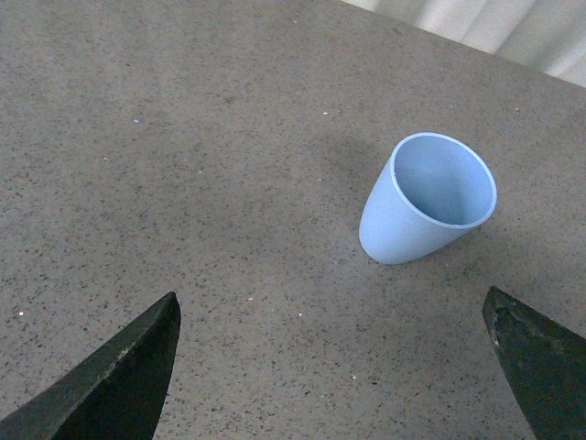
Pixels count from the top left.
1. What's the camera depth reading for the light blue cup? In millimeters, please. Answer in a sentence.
Relative to the camera, the light blue cup sits at a depth of 309 millimetres.
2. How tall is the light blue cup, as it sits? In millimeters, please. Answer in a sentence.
The light blue cup stands 105 millimetres high.
